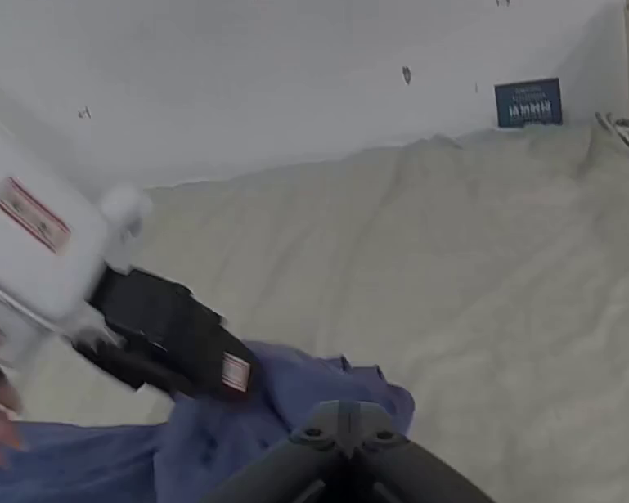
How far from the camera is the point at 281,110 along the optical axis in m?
1.196

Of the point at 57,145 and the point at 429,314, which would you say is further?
the point at 57,145

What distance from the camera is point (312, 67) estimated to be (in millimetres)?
1129

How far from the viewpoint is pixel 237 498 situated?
0.075 m

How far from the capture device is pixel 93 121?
1301mm

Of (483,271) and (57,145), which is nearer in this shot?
(483,271)

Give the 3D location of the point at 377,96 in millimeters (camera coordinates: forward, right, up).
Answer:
(1138, 159, 398)

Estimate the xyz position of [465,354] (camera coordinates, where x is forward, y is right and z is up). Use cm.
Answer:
(44.0, 14.8, -10.5)

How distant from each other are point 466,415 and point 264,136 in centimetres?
101.0

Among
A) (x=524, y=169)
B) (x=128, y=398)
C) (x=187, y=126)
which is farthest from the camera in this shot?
(x=187, y=126)

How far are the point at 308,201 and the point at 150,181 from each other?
0.688m

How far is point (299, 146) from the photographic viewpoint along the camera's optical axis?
4.051 ft

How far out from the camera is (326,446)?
0.303 feet

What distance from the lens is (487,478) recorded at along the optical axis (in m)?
0.318

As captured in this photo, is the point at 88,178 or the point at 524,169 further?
the point at 88,178

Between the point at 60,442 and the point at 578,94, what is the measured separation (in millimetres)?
1292

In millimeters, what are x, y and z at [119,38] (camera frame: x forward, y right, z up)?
(1169, -574, 596)

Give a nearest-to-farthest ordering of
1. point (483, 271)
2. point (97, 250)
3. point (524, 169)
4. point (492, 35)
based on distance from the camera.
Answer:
point (97, 250) → point (483, 271) → point (524, 169) → point (492, 35)

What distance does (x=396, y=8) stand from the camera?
1.024 m

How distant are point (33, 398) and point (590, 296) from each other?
26.38 inches

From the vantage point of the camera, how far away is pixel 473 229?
647mm

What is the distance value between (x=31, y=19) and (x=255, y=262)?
1.187 m

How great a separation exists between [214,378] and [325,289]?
0.359 meters
